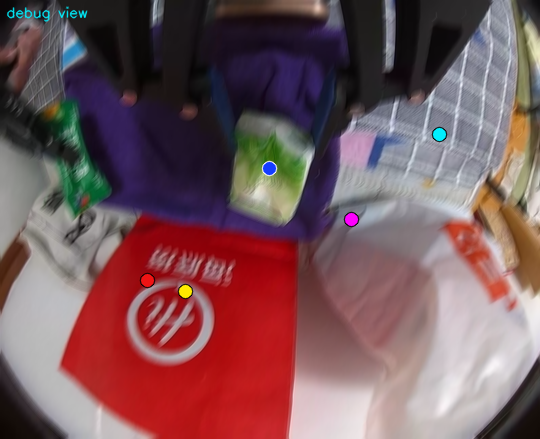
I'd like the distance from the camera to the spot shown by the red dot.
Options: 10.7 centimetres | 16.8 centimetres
16.8 centimetres
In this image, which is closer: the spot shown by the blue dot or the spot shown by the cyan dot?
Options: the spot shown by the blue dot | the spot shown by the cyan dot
the spot shown by the blue dot
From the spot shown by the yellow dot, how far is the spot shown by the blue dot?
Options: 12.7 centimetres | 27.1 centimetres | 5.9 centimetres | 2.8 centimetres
12.7 centimetres
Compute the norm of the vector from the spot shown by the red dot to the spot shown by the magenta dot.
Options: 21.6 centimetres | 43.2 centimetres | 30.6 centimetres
21.6 centimetres
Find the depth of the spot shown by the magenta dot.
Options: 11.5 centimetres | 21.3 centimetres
21.3 centimetres
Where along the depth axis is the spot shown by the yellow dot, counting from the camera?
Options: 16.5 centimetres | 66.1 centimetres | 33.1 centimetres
16.5 centimetres
